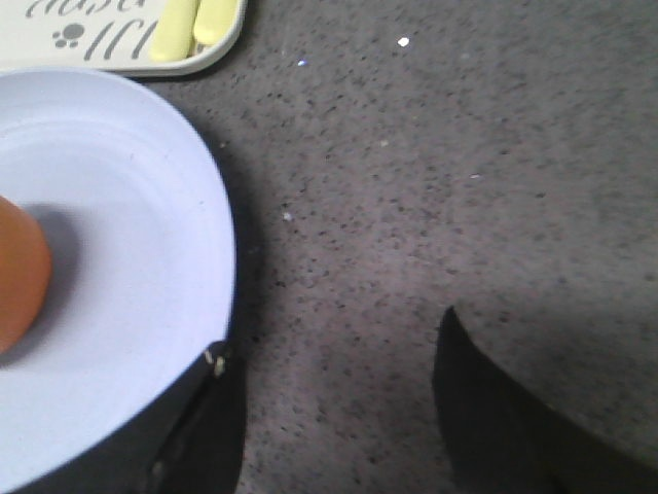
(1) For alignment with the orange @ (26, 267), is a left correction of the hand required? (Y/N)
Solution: Y.
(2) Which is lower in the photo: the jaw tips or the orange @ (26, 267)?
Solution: The jaw tips.
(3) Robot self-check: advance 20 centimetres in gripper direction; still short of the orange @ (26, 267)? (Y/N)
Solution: N.
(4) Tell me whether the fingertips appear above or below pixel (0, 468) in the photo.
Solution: Above.
